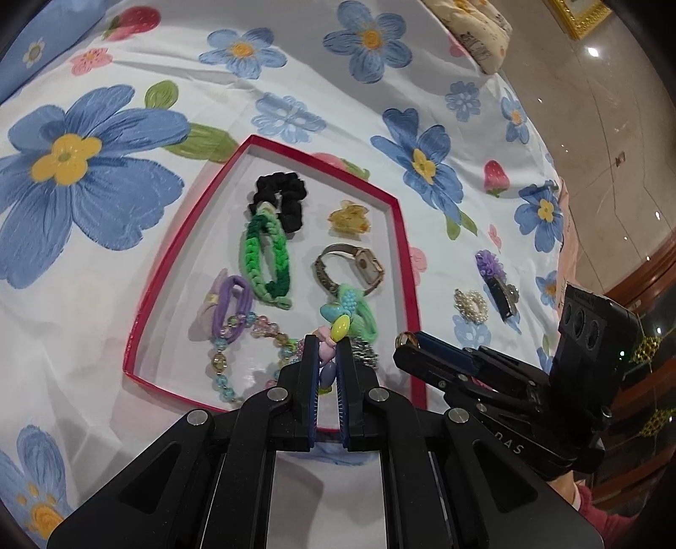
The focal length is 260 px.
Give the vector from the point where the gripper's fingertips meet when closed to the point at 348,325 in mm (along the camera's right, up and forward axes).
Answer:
(11, 12, -8)

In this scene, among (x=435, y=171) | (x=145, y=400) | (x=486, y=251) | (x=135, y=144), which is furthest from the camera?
(x=435, y=171)

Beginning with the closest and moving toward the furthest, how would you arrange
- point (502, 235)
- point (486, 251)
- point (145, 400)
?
point (145, 400) < point (486, 251) < point (502, 235)

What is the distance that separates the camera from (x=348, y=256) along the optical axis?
27.2 cm

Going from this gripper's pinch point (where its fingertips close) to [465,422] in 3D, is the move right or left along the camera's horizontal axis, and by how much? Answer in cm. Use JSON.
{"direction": "right", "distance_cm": 4.2}

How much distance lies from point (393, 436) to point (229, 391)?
121 mm

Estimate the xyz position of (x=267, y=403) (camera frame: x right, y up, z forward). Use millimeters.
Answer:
(-19, -40, 75)

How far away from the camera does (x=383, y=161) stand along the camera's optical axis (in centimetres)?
40.7

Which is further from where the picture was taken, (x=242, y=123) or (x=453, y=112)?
(x=453, y=112)

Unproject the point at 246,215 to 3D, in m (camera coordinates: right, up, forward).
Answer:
(-0.075, 0.059, 0.234)

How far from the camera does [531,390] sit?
136mm

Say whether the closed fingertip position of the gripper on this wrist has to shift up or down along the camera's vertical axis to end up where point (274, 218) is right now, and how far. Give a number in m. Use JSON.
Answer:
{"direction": "up", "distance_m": 0.086}

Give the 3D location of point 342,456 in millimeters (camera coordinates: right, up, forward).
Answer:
(11, -117, 141)

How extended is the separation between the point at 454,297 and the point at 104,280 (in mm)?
400

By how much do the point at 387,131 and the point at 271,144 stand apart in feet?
0.944

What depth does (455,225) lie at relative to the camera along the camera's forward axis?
0.451 m

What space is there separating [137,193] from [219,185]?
0.268 feet

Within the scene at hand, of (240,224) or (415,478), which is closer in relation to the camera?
(415,478)

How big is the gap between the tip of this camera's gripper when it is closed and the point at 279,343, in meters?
0.065

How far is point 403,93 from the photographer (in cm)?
41.7

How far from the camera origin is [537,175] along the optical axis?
585mm

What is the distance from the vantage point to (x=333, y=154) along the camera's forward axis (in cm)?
35.0

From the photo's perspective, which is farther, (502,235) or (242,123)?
(502,235)

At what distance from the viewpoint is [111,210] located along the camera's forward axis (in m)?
0.154

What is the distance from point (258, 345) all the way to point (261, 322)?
1.8cm

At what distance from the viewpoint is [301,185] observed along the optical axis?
268 mm

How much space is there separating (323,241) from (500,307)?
0.388 meters
